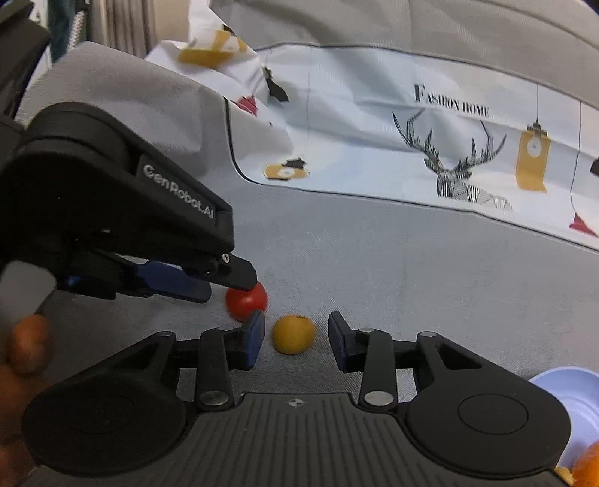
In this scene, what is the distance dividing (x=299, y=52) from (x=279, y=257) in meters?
0.339

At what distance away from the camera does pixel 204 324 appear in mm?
196

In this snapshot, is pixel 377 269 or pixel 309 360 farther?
pixel 377 269

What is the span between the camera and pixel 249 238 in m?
0.272

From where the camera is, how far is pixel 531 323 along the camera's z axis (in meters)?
0.173

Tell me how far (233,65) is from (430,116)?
299mm

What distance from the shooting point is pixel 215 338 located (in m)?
0.089

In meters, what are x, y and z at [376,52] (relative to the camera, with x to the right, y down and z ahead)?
(0.119, -0.298, 0.331)

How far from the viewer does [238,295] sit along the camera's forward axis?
192mm

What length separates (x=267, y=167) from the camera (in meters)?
0.396

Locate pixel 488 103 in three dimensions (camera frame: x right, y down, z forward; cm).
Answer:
(29.4, -22.7, 31.1)

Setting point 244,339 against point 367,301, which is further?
point 367,301

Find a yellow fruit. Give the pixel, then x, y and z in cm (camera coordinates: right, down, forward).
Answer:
(293,334), at (-0.2, 5.2, 17.0)

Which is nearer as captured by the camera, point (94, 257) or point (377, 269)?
point (94, 257)

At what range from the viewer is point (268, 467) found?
0.037m

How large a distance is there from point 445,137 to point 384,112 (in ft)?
0.335

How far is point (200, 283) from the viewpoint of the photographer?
185 millimetres

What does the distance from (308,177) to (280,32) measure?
0.263m

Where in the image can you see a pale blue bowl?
(576, 397)
